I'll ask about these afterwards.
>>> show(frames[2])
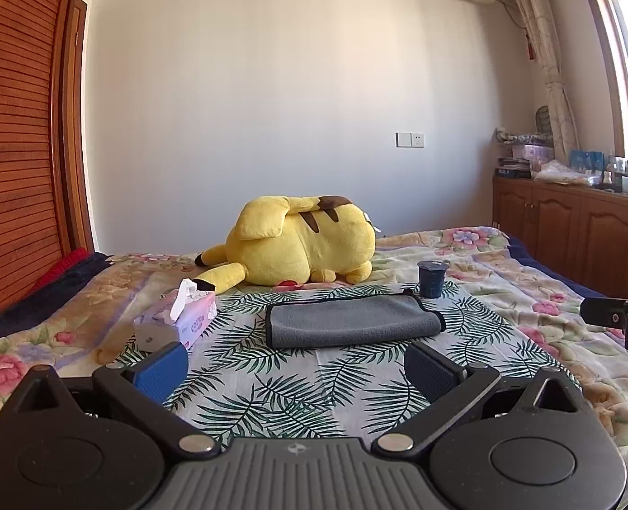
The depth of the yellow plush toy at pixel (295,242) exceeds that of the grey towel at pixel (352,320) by 256 millimetres.
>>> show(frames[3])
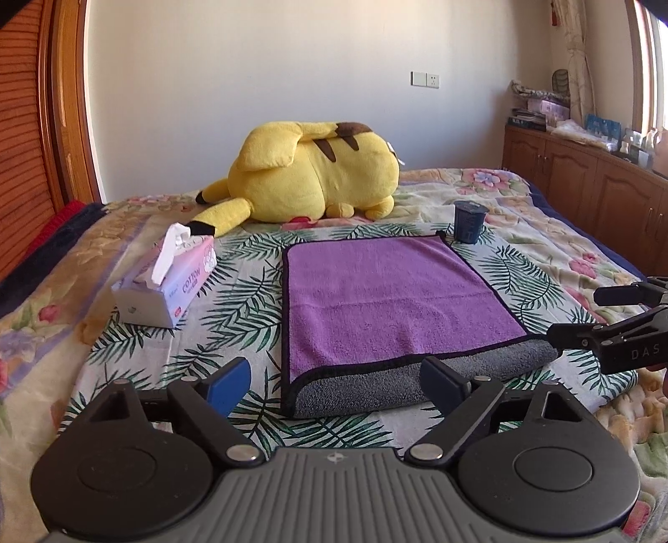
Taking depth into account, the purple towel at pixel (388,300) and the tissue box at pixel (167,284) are 259 millimetres apart.
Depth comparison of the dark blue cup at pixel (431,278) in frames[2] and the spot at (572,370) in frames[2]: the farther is the dark blue cup at pixel (431,278) in frames[2].
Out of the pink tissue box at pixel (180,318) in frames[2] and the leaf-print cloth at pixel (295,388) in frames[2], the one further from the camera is the pink tissue box.
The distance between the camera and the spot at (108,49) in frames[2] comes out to 1438 millimetres.
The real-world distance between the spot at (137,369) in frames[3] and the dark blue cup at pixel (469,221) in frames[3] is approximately 537 millimetres.
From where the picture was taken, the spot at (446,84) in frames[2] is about 1700 millimetres away.
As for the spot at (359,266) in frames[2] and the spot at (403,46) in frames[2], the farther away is the spot at (403,46) in frames[2].
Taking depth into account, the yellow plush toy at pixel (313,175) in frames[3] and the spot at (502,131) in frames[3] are 1606 millimetres apart.
